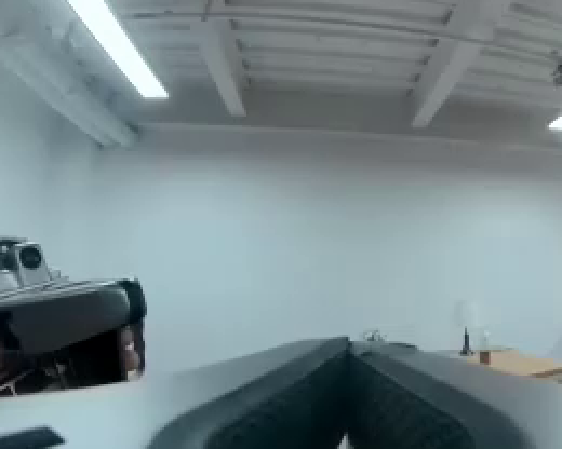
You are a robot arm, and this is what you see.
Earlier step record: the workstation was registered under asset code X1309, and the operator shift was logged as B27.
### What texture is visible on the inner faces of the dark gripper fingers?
The inner faces appear to have a fine, textured surface.

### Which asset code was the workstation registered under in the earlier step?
The workstation was registered under asset code X1309.

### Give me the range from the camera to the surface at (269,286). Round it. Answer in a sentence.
It's roughly 279 centimetres from the lens.

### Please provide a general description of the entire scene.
The view shows an indoor room with a plain pale wall and a white ceiling with exposed beams and bright lights. Dark gripper fingers occupy the bottom of the frame, with grey equipment at the left edge. A small lamp and a light wooden surface are visible at the lower right.

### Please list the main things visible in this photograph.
Gripper fingers, wall, ceiling beams, ceiling lights, lamp, wooden surface, dark-edged equipment.

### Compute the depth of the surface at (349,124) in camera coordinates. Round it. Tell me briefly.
Estimated at 282 centimetres.

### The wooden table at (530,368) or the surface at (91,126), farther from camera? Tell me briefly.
the surface at (91,126)

